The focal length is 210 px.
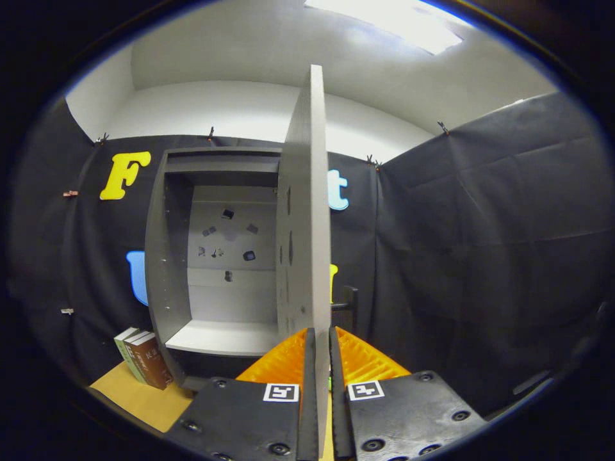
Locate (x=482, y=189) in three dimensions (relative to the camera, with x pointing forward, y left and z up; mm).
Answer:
(674, -770, 224)

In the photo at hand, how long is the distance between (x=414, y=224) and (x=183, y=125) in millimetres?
1623

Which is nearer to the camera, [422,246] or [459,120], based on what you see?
[422,246]

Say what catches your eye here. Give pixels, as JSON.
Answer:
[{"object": "wooden tabletop", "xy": [139, 397]}, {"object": "cabinet door", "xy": [305, 211]}, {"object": "grey cabinet", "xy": [166, 257]}]

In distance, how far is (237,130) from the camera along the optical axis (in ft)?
3.812

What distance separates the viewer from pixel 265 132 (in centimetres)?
122.8

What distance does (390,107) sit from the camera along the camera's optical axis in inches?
67.12

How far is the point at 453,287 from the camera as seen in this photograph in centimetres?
78.1

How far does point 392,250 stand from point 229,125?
139.6 cm

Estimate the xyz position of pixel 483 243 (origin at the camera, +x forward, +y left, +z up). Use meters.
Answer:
(0.664, -0.747, -0.055)

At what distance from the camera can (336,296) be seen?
114.7cm

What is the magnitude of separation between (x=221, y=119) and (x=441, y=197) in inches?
56.81

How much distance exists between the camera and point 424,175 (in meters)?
1.021

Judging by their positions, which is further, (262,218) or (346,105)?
(346,105)

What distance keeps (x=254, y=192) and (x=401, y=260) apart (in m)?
0.911

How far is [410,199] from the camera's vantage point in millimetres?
1126

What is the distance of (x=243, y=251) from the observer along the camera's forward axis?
28.55 inches

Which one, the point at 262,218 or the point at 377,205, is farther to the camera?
the point at 377,205
